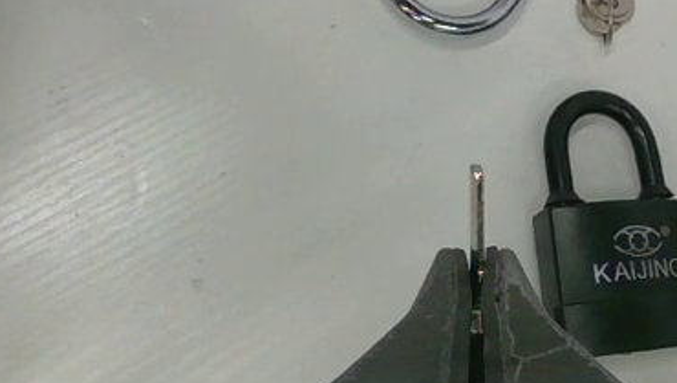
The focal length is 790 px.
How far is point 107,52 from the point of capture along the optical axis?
252mm

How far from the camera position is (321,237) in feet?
0.817

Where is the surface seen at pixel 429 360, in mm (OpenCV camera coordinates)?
(11, 19, 91)

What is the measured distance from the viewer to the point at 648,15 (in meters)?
0.280

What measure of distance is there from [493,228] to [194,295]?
9.4 cm

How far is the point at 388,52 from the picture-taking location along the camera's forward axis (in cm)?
26.3

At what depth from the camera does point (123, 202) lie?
0.244m

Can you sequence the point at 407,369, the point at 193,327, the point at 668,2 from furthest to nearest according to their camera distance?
1. the point at 668,2
2. the point at 193,327
3. the point at 407,369

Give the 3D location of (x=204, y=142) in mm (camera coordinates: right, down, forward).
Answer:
(-39, -15, 250)

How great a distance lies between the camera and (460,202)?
0.256 m

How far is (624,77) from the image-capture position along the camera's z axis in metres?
0.273

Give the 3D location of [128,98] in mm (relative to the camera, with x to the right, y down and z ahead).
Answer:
(-61, -28, 250)

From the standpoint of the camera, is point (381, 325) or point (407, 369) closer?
point (407, 369)

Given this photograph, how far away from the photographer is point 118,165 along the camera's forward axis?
24.6 cm

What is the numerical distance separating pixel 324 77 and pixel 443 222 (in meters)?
0.060

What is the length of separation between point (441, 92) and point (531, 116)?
32 mm

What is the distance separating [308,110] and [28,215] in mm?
84

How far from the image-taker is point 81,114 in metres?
0.248

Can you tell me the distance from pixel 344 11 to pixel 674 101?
12.4cm

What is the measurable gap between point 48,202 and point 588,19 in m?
0.185

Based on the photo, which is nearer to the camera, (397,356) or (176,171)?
(397,356)

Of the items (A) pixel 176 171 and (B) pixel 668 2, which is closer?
(A) pixel 176 171

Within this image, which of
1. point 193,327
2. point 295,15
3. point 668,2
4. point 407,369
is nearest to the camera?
point 407,369
